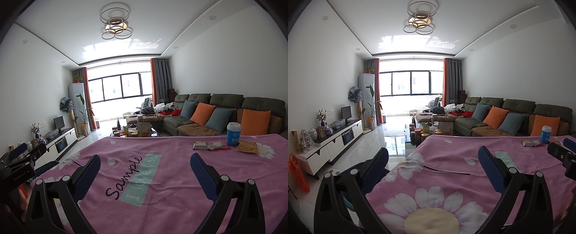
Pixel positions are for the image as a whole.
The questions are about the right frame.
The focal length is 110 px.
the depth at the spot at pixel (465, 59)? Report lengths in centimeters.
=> 343.0 cm
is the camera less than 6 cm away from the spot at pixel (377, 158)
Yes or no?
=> no
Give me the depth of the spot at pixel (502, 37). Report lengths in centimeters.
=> 164.2 cm
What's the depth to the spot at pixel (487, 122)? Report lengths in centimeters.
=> 187.1 cm
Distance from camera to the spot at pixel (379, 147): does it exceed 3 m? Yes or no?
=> no
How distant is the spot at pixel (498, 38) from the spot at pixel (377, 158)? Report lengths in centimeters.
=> 284.6 cm
